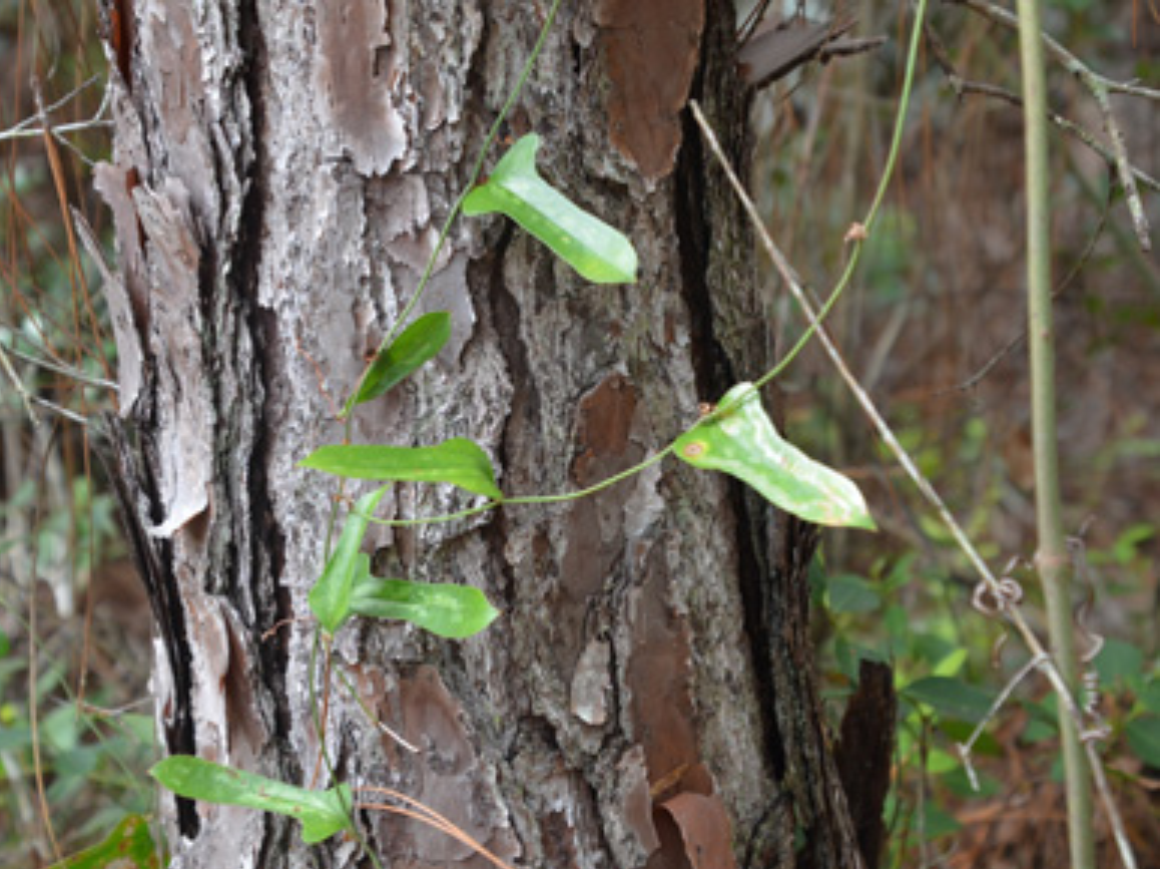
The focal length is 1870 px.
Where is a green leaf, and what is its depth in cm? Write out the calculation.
Location: (256, 795)
Endpoints: (154, 768), (350, 819)
Apparent span = √((350 − 154)² + (819 − 768)²) = 203 px
Physical span ≈ 7.8 cm
Distance from the camera = focal length × physical span ÷ apparent span = 1870 × 7.8 ÷ 203 = 71.9 cm
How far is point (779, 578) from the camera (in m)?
0.788
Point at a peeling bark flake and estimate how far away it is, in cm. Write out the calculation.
Location: (178, 359)
Endpoints: (166, 184), (187, 518)
Apparent span = √((187 − 166)² + (518 − 184)²) = 335 px
Physical span ≈ 13.4 cm
Distance from the camera = focal length × physical span ÷ apparent span = 1870 × 13.4 ÷ 335 = 74.8 cm
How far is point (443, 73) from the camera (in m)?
0.707
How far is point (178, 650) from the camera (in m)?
0.788
